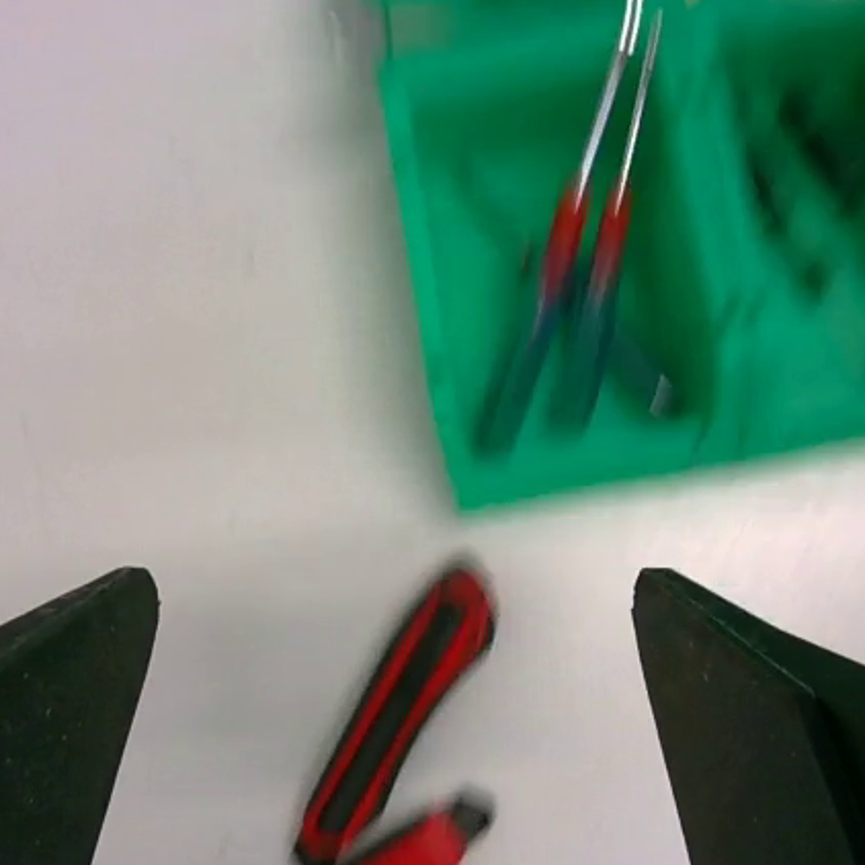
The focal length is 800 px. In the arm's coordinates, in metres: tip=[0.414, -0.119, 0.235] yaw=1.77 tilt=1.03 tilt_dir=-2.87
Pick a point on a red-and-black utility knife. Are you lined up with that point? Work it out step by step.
Red-and-black utility knife: pixel (447, 630)
Going straight down, the gripper lands at: (464, 597)
Offset right in the image ≈ -0.007 m
Offset up in the image ≈ -0.015 m
Image right, in the arm's axes = (cos(yaw), sin(yaw)) = (cos(1.77), sin(1.77)) = (-0.198, 0.980)
Image up, in the arm's axes = (-sin(yaw), cos(yaw)) = (-0.980, -0.198)
Move = offset right × image right + offset up × image up = -0.007 × (-0.198, 0.980) + (-0.015) × (-0.980, -0.198) = (0.016, -0.004) m
Target = tip + move = (0.414, -0.119) + (0.016, -0.004) = (0.430, -0.123) m
Distance to move = √(0.016² + (-0.004)²) = 0.016 m
Lined up (within 0.02 m)? 0.016 < 0.02, so yes
